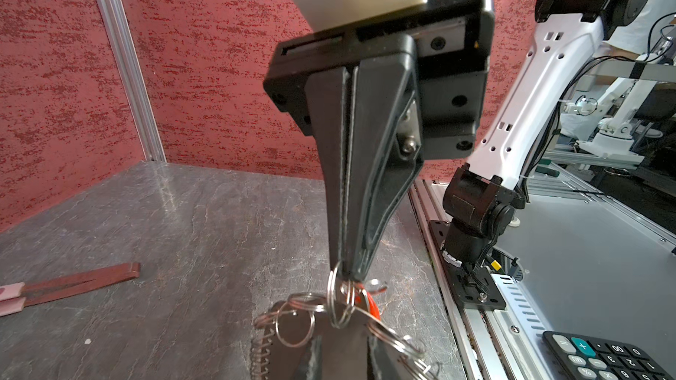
Q: Is the dark flat blade at pixel [79, 279] positioned less than 11 inches from the arm's fingertips?
A: No
